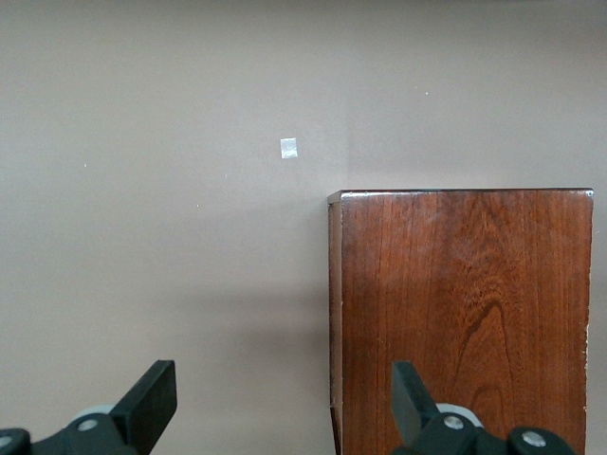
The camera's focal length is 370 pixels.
**Is the spot at pixel column 126, row 120 out past 80 cm from the camera?
a) Yes
b) No**
b) No

**Depth to the spot at pixel column 339, row 172, please.
a) 26 cm
b) 12 cm
c) 57 cm**
c) 57 cm

**In the actual world, the spot at pixel column 122, row 57 is how far from the spot at pixel column 123, row 179?
a) 4 cm
b) 39 cm
c) 19 cm
d) 9 cm**
c) 19 cm

**Distance of the spot at pixel column 122, row 57 from the lens?
a) 108 cm
b) 15 cm
c) 29 cm
d) 55 cm**
d) 55 cm

